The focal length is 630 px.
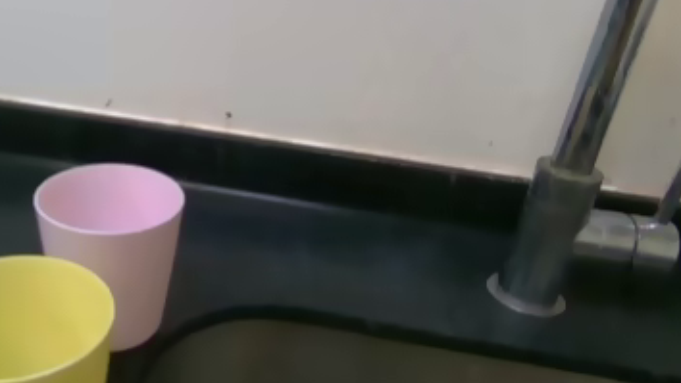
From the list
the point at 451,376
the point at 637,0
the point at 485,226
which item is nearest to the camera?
the point at 637,0

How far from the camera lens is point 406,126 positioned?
50.9 cm

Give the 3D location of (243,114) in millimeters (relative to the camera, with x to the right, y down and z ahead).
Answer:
(-80, -62, 505)

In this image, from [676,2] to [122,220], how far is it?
398mm

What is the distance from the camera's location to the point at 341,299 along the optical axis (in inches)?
15.88

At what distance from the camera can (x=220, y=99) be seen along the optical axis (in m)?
0.500

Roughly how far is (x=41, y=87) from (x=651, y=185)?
1.609 feet

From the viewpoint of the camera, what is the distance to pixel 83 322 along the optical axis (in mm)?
251

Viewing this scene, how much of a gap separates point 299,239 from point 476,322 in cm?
13.1

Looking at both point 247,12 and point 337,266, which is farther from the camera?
point 247,12

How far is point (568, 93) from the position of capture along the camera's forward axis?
1.635 ft

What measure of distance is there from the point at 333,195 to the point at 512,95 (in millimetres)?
153

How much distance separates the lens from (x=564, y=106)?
50.3 centimetres

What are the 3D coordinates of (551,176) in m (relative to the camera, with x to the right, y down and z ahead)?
(0.121, -0.009, 0.397)

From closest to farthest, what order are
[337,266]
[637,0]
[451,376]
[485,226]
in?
[637,0], [451,376], [337,266], [485,226]

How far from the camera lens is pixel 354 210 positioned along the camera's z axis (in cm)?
51.4

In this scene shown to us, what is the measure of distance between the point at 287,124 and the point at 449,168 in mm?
131

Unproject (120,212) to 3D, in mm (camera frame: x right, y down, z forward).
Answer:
(-124, 12, 340)

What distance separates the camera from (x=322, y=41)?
18.97 inches

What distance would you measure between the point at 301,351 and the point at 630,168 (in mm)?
300

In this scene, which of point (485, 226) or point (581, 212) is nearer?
point (581, 212)

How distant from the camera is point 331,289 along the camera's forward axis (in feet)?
1.346

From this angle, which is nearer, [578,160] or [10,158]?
[578,160]
